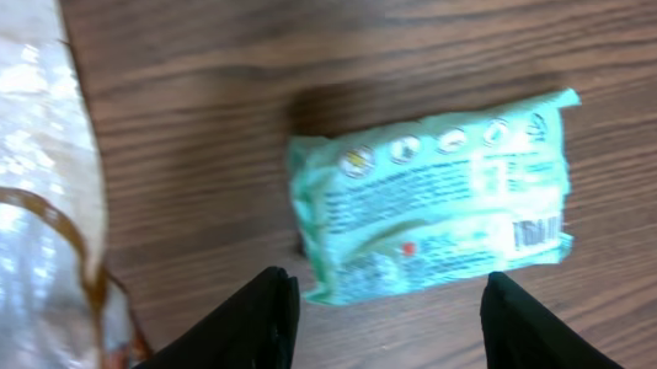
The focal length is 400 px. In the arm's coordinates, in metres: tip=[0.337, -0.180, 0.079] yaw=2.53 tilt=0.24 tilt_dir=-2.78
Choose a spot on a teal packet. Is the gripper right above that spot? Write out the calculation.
Teal packet: pixel (430, 194)
Spot straight below the gripper: (362, 198)
Error right in the image ≈ 0.027 m
Error up in the image ≈ 0.000 m
Image right, in the arm's axes = (cos(yaw), sin(yaw)) = (cos(2.53), sin(2.53)) = (-0.819, 0.574)
Image up, in the arm's axes = (-sin(yaw), cos(yaw)) = (-0.574, -0.819)
Move = error right × image right + error up × image up = 0.027 × (-0.819, 0.574) + 0.000 × (-0.574, -0.819) = (-0.022, 0.015) m
New position = tip + move = (0.337, -0.180) + (-0.022, 0.015) = (0.315, -0.165) m
Distance to move = √((-0.022)² + 0.015²) = 0.027 m
Lined up (within 0.02 m)? 0.027 ≥ 0.02, so no
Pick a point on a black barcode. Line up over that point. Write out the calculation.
Black barcode: pixel (537, 233)
Spot straight below the gripper: (362, 198)
Error right in the image ≈ 0.075 m
Error up in the image ≈ -0.020 m
Image right, in the arm's axes = (cos(yaw), sin(yaw)) = (cos(2.53), sin(2.53)) = (-0.819, 0.574)
Image up, in the arm's axes = (-sin(yaw), cos(yaw)) = (-0.574, -0.819)
Move = error right × image right + error up × image up = 0.075 × (-0.819, 0.574) + (-0.020) × (-0.574, -0.819) = (-0.050, 0.059) m
New position = tip + move = (0.337, -0.180) + (-0.050, 0.059) = (0.287, -0.121) m
Distance to move = √((-0.050)² + 0.059²) = 0.077 m
Lined up before the move (within 0.02 m)? 0.077 ≥ 0.02, so no
